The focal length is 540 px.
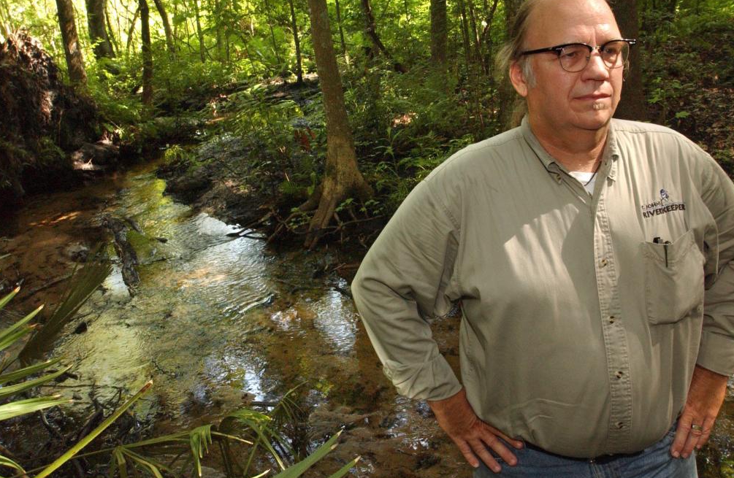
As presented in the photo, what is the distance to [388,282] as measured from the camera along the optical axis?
5.55ft

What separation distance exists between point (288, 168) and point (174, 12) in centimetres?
1565

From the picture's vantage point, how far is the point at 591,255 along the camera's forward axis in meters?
1.60

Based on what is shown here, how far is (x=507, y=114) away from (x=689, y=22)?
5108 mm

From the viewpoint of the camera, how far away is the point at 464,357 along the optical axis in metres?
1.81

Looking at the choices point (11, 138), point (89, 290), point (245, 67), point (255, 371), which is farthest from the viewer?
point (245, 67)

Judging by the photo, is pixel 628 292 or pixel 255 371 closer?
pixel 628 292

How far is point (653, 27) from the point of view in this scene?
10.1 metres

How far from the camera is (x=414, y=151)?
8.29 m

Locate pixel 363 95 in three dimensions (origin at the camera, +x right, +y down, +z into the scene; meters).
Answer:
(-0.06, -2.42, 9.14)

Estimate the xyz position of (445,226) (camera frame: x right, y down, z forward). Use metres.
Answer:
(0.24, -0.04, 1.63)

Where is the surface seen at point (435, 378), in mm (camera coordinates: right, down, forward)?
(217, 441, 1732)

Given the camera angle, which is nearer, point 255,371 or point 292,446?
point 292,446

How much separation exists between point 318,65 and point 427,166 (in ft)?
6.47

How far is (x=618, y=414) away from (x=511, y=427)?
12.3 inches

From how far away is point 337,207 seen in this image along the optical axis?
7523 millimetres

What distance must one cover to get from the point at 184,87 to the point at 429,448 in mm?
15082

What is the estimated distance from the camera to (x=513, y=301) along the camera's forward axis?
1.55 metres

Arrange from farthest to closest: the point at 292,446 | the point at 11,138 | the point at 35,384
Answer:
the point at 11,138 > the point at 292,446 > the point at 35,384

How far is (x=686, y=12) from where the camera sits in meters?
10.4

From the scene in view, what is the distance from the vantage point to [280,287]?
22.0 feet

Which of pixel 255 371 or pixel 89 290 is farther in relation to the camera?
pixel 255 371

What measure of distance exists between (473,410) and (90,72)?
670 inches
